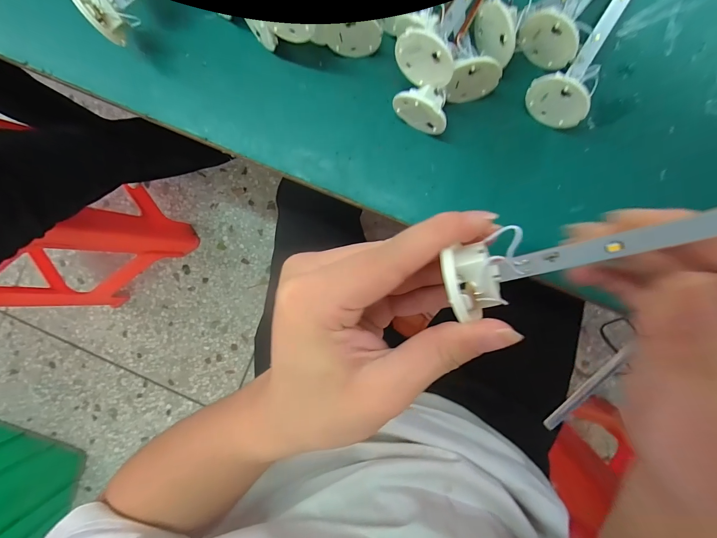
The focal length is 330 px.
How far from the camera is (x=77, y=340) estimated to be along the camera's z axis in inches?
42.41

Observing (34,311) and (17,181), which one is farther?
(34,311)

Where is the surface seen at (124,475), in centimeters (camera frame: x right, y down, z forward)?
(-17.0, 15.0, 23.9)

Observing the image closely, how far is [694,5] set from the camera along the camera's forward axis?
22.5 centimetres

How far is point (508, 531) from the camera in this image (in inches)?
11.05

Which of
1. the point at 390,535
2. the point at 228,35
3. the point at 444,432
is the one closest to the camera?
the point at 390,535

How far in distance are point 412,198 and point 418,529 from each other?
23.8 centimetres

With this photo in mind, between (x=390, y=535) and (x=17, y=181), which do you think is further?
(x=17, y=181)

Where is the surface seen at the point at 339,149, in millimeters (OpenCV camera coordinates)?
(-15, -90, 248)

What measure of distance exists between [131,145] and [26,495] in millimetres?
994

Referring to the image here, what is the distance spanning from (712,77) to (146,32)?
419 millimetres

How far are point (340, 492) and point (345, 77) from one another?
319mm

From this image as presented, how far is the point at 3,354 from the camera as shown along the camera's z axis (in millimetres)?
1121

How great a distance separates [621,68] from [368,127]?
179mm

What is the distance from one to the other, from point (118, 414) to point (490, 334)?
1.337 metres

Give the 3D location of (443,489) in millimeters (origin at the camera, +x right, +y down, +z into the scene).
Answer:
(74, 190, 285)

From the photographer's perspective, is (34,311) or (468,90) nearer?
(468,90)

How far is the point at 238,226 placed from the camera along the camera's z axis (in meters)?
1.031

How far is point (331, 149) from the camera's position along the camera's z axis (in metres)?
0.248

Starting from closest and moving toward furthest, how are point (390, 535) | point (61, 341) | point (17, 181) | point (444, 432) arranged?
point (390, 535)
point (444, 432)
point (17, 181)
point (61, 341)

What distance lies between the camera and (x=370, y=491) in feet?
0.857

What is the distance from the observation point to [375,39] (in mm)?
229

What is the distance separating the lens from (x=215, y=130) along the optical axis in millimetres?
257
